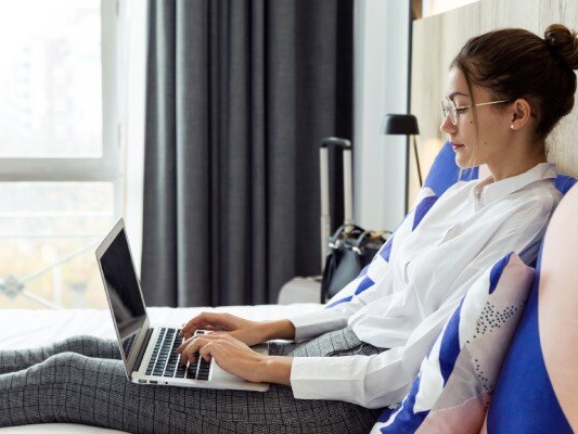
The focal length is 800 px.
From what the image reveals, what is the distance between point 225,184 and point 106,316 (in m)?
1.24

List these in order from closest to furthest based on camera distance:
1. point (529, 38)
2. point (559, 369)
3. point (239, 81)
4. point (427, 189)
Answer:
point (559, 369) < point (529, 38) < point (427, 189) < point (239, 81)

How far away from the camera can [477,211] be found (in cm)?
145

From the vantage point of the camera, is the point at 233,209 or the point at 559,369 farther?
the point at 233,209

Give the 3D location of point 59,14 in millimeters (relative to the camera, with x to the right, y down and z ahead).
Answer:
(-944, -831, 3272)

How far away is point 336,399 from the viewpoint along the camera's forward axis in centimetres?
137

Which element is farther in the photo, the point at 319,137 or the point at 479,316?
the point at 319,137

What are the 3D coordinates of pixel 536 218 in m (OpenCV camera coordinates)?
(0.41, 0.00, 1.31)

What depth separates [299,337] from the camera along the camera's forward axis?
1.69 metres

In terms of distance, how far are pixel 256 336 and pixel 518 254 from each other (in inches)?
24.0

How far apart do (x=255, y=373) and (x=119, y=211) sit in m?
2.14

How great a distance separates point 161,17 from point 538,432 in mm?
2531

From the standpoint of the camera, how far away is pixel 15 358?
1.56m

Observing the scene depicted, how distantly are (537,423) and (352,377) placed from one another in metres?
0.38

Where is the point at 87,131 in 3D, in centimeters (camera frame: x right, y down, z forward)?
(-85, -36, 336)

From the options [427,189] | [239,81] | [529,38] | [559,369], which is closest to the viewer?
[559,369]

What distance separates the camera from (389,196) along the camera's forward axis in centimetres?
326

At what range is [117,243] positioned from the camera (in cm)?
161

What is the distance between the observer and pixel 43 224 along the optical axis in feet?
11.4

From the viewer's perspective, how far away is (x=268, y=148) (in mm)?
3342

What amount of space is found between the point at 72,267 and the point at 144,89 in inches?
36.0

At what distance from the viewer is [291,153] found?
332cm

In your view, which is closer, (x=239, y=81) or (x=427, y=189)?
(x=427, y=189)
